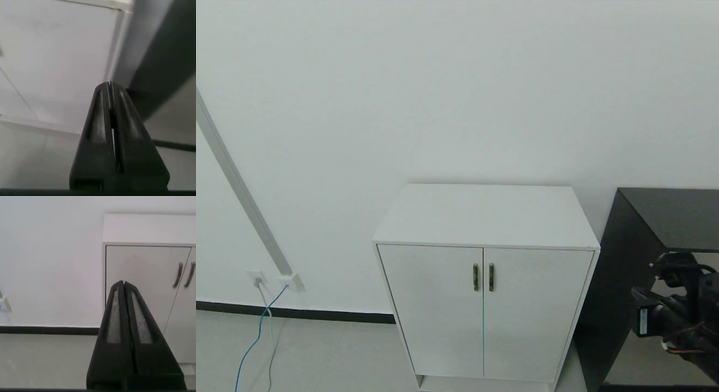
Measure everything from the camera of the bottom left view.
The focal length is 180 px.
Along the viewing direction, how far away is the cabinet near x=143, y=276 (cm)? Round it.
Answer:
approx. 58 cm
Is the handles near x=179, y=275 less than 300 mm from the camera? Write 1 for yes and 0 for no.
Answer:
0
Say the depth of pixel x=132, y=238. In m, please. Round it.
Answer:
approx. 0.53 m
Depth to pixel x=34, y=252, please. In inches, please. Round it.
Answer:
approx. 35 in
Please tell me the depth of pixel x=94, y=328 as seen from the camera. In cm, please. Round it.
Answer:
approx. 120 cm
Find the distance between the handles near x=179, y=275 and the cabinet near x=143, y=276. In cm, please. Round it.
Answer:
approx. 11 cm
